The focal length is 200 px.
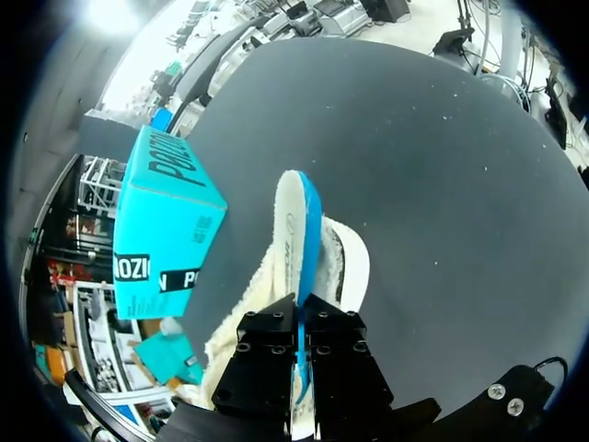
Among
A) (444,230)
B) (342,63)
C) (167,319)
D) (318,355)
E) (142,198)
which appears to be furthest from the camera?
(167,319)

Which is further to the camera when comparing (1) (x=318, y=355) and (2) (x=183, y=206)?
(2) (x=183, y=206)

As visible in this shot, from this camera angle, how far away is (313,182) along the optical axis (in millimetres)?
204

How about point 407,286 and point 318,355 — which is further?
point 407,286

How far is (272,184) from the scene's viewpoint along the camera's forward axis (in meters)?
0.24

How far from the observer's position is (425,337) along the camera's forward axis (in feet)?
0.39

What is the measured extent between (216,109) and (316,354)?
0.53 metres

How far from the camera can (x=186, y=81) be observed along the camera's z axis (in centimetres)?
95.7

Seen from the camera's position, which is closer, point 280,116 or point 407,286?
point 407,286

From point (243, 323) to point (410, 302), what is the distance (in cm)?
13.2

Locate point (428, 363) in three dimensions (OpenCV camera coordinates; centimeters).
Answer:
(11.3, 12.0, 11.1)

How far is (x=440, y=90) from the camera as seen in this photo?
0.434 feet

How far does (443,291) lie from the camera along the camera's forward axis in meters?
0.12

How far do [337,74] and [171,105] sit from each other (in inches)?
58.85

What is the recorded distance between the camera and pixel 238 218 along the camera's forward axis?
0.861 feet

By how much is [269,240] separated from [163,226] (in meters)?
0.15

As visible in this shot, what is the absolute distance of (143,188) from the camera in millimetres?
167

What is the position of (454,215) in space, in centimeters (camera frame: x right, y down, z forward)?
(12.7, -0.9, 12.5)

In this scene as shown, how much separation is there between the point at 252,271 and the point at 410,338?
0.19 metres

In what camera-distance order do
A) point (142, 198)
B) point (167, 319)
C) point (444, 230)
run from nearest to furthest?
point (444, 230) → point (142, 198) → point (167, 319)

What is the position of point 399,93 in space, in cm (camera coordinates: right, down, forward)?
(11.2, -15.1, 16.0)

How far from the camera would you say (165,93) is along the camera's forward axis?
2.83 m

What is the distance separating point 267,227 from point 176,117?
117.9cm
